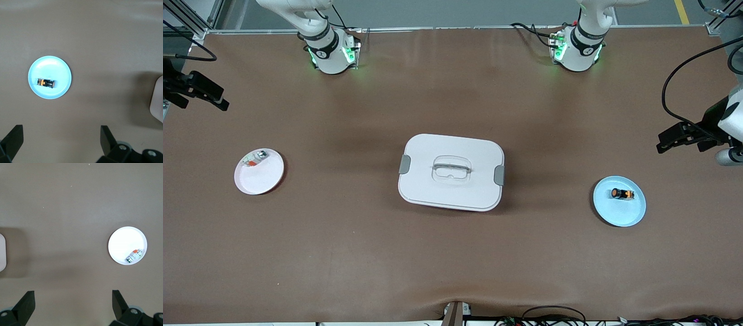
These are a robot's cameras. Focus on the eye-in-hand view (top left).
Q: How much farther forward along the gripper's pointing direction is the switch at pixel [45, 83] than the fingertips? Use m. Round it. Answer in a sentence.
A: Ignoring sideways offset, the switch at pixel [45, 83] is ahead of the fingertips along the tool axis by 0.38m.
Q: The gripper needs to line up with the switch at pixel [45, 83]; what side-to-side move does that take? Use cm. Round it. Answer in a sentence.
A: Laterally, the switch at pixel [45, 83] lies away from the gripper tips by 9cm left.
